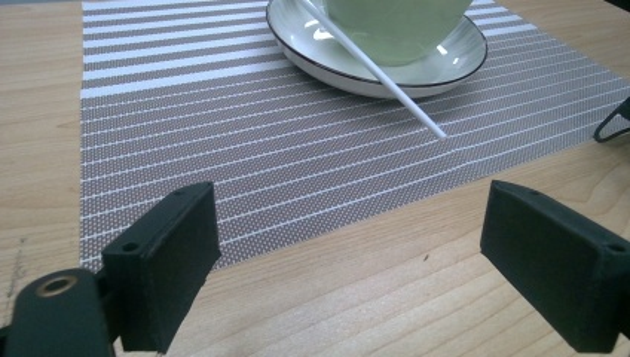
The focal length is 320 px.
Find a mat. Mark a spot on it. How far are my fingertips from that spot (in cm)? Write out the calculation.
Where the fingertips would meet: pixel (345, 196), depth ~ 11.2 cm
Mat: pixel (223, 134), depth ~ 20.9 cm
Ahead = object depth - fingertip depth = 20.9 - 11.2 = 9.7 cm
Right of the fingertips ~ -7.0 cm
Down from the fingertips ~ -3.5 cm
Distance = sqrt(ahead**2 + right**2 + down**2) = sqrt(9.7**2 + (-7.0)**2 + (-3.5)**2) = 12.5 cm
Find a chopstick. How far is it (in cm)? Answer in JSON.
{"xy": [406, 98], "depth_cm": 18.9}
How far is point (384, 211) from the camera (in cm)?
18.3
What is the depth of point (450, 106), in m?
0.251
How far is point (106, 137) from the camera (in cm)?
19.8
